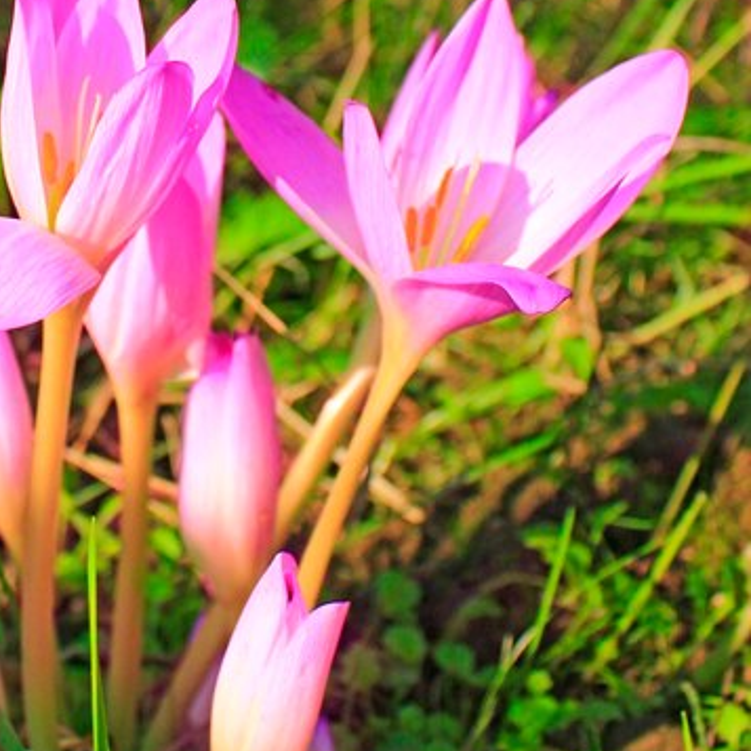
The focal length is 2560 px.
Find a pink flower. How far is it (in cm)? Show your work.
Position in the image: (468, 171)
Opposite edges: (287, 200), (674, 137)
Size in pixels = √((674 - 287)² + (200 - 137)²) = 392 px
Actual size ≈ 7.2 cm
Distance = focal length · actual size / size in pixels = 2560 · 7.2 / 392 = 47.0 cm
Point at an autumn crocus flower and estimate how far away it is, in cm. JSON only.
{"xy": [137, 369], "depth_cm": 49.9}
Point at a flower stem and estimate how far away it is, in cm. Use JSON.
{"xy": [45, 539], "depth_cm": 48.9}
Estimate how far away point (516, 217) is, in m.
0.475
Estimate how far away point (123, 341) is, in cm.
49.3
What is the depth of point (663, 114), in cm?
46.3
